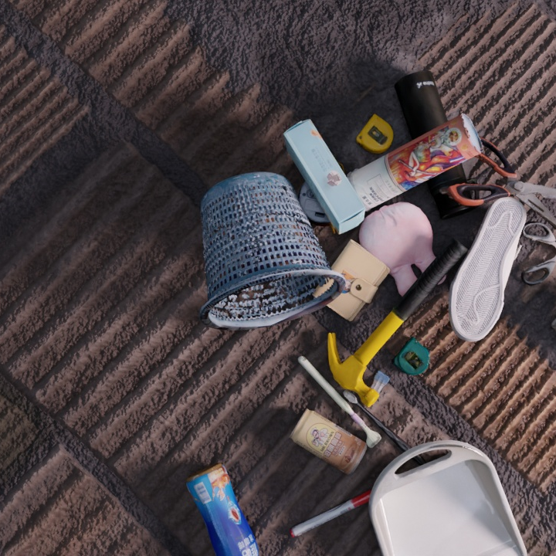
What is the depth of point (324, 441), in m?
1.106
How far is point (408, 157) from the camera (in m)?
1.098
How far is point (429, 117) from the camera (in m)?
1.161
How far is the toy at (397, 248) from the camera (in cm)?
117.4
